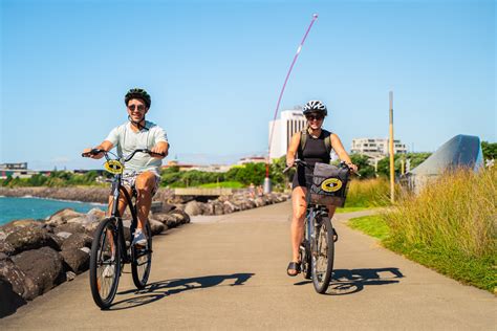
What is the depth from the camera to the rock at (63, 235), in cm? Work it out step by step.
Edges: (55, 236), (72, 234)
Actual size across the line of sight: about 26.2 cm
Apparent size = sqrt((72 - 55)^2 + (236 - 234)^2) = 17 px
Focal length: about 610 px
Distance from the camera = focal length * actual size / apparent size = 610 * 26.2 / 17 = 940.1 cm
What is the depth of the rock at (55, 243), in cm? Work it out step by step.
Edges: (55, 234), (55, 249)
Actual size across the line of sight: about 21.7 cm
Apparent size = 249 - 234 = 15 px
Distance from the camera = focal length * actual size / apparent size = 610 * 21.7 / 15 = 882.5 cm
